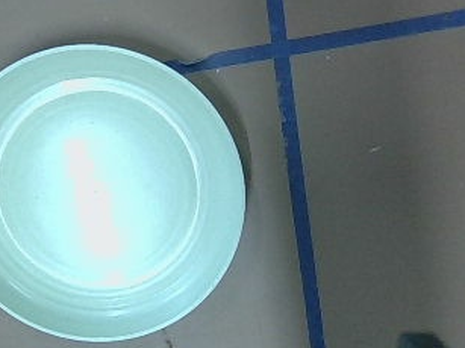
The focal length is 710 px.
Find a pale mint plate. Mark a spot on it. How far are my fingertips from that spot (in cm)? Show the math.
Where the fingertips would meet: at (181, 347), depth ≈ 15.9 cm
Pale mint plate: at (93, 189), depth ≈ 47.0 cm
Ahead = object depth − fingertip depth = 47.0 − 15.9 = 31.1 cm
Right of the fingertips ≈ -3.6 cm
Down from the fingertips ≈ -2.9 cm
Total distance = √(ahead² + right² + down²) = √(31.1² + (-3.6)² + (-2.9)²) = 31.4 cm
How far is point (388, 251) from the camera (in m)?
0.467
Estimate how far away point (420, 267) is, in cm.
46.8
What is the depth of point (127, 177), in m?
0.465
